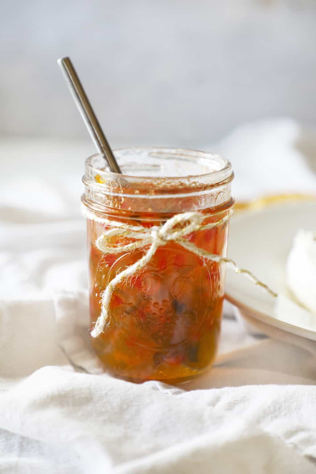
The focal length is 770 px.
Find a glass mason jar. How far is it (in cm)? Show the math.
Position in the image: (173, 275)
Edge pixels: (158, 148), (158, 379)
Apparent size = 379 - 148 = 231 px
Real size ≈ 10.8 cm
Distance = focal length × real size / apparent size = 770 × 10.8 / 231 = 36.0 cm
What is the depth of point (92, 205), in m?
0.358
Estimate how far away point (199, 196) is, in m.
0.348
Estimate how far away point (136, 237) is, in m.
0.338
